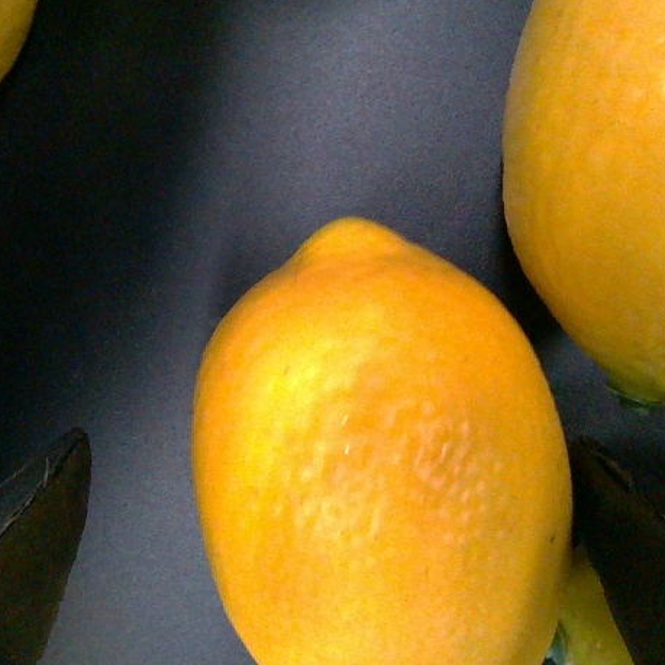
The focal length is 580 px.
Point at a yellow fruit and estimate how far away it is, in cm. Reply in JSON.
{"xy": [381, 468], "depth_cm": 7.2}
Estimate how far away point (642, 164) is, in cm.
6.6
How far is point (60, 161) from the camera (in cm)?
13.9
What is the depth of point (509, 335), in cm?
8.5
